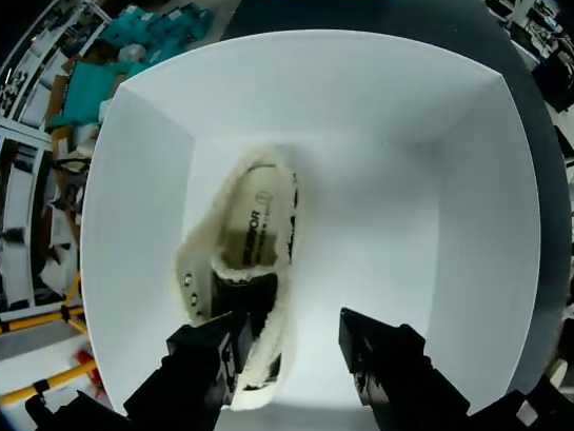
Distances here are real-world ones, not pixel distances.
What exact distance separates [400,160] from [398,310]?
159mm

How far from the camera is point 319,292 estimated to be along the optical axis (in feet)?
0.692

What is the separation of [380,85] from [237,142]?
0.167 meters

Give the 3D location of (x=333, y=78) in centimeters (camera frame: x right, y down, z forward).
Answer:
(3.4, -10.4, 14.3)

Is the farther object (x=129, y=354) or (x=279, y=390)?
(x=279, y=390)

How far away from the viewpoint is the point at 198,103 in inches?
7.08

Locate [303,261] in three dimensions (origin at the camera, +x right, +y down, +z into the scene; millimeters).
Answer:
(17, 46, 218)

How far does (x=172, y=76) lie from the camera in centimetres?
13.4

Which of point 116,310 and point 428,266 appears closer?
point 116,310

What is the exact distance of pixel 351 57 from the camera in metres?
0.116

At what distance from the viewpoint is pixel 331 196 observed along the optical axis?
0.221 m

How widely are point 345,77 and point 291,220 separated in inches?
4.68

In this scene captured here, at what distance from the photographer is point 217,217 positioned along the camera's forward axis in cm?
18.8

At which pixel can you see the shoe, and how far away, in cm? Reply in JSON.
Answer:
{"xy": [248, 279], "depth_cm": 14.0}

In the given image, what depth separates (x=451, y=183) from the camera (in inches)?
7.05

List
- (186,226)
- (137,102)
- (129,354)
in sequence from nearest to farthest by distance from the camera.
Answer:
(129,354) → (137,102) → (186,226)

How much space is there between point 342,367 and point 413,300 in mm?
105

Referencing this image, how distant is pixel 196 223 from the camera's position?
0.242 metres
